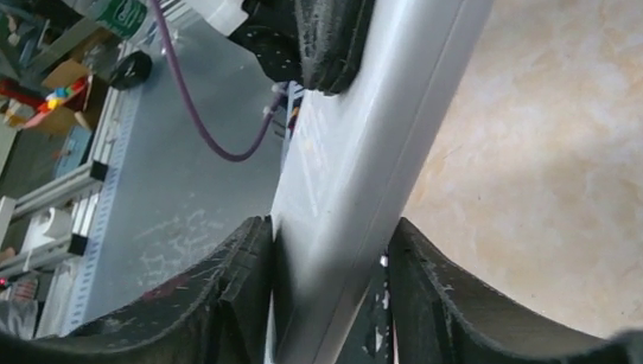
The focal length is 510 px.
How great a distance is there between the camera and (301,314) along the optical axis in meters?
0.119

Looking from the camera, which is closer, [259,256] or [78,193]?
[259,256]

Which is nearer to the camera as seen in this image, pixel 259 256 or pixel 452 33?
pixel 452 33

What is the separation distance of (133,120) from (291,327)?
0.788 metres

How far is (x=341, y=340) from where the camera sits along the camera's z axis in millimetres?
124

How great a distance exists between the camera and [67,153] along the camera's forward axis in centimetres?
265.2

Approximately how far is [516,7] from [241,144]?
0.339 m

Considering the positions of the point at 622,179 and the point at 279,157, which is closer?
the point at 622,179

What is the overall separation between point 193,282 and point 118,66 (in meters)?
0.868

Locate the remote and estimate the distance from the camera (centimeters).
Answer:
[396,83], 8.7 centimeters

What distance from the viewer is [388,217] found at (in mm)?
104

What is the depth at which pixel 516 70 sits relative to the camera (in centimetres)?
40.3

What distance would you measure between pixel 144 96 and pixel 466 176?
0.623 metres

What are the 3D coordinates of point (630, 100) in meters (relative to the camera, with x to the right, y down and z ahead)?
(0.210, -0.055, 0.335)

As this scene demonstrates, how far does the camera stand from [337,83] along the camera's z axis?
0.327 ft

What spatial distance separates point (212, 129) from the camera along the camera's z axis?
67.0cm

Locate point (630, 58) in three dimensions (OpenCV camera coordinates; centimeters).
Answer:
(21.7, -8.6, 34.5)

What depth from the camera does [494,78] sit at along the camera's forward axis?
41.5 cm
